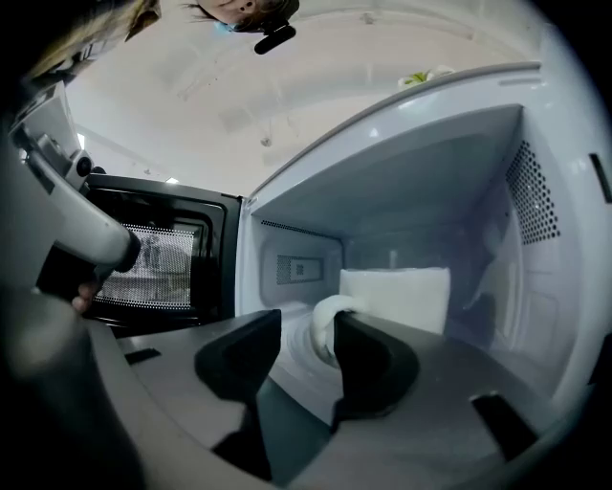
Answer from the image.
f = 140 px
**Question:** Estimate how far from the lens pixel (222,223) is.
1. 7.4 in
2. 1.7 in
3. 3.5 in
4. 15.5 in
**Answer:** 1

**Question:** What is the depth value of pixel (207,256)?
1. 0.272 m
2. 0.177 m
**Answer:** 2

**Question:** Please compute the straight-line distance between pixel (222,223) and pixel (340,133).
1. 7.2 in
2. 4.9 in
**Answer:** 1

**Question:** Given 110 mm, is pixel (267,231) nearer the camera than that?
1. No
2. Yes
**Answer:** 1

